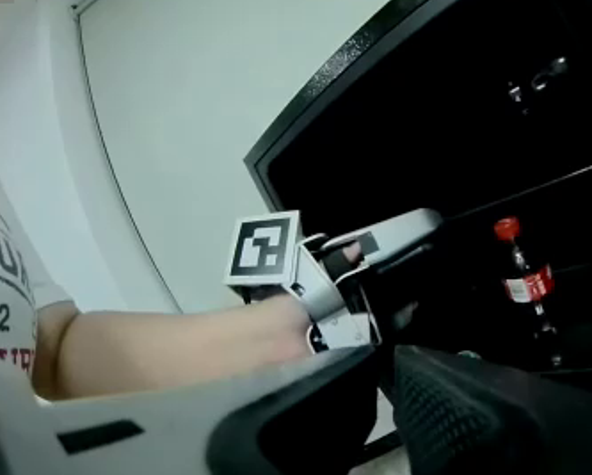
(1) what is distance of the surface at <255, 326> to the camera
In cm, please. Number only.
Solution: 22.6
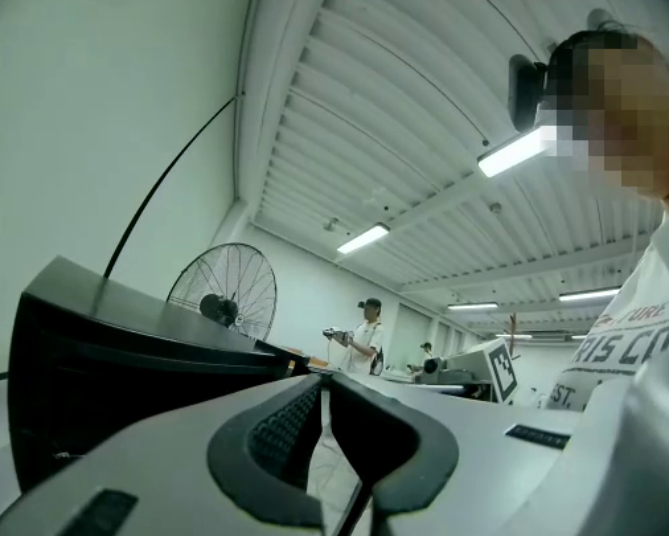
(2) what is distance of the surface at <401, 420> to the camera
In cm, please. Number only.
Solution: 6.0
